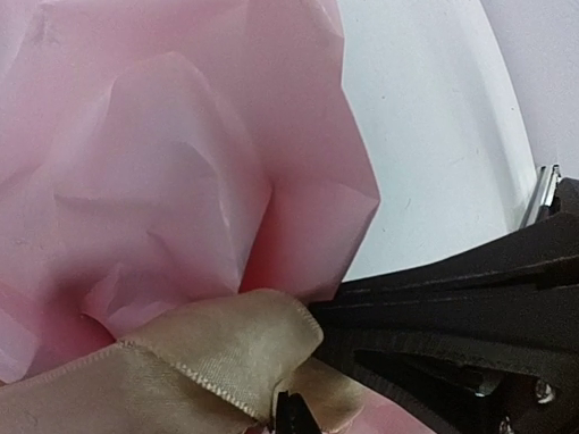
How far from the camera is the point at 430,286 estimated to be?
8.8 centimetres

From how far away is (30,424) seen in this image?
5.8 centimetres

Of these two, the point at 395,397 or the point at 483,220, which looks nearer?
the point at 395,397

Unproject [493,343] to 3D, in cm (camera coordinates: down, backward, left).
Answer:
(2.5, -6.8, -4.1)

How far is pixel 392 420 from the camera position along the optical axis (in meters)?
0.129

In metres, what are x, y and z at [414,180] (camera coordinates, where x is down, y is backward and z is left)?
(-0.026, -0.265, -0.089)

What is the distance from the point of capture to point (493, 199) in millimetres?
370

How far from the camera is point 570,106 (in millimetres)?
452

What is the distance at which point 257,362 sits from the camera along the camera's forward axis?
0.075 metres

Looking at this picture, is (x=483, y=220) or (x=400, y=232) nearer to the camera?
(x=400, y=232)

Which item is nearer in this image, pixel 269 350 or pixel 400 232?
pixel 269 350

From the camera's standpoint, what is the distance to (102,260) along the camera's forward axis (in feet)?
0.301

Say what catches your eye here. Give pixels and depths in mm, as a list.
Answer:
- tan ribbon (168, 383): 64 mm

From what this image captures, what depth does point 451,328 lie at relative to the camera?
0.075 meters

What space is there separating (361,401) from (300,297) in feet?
0.135

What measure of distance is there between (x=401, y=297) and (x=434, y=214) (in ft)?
0.685

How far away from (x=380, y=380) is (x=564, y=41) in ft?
1.853

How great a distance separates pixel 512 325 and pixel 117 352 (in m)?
0.077
